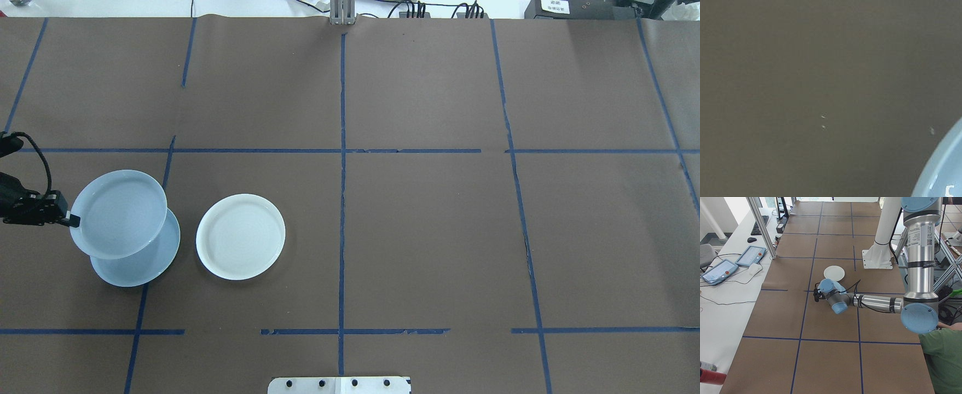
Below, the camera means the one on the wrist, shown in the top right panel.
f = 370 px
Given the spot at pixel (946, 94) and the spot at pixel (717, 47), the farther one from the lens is the spot at pixel (946, 94).
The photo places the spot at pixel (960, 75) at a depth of 24.1 centimeters.
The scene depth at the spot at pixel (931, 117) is 23.9 centimeters.
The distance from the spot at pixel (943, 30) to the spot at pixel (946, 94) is 4.2 centimeters.
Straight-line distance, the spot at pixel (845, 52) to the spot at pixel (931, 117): 7.3 centimeters.
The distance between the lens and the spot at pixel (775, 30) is 21.2 centimeters.
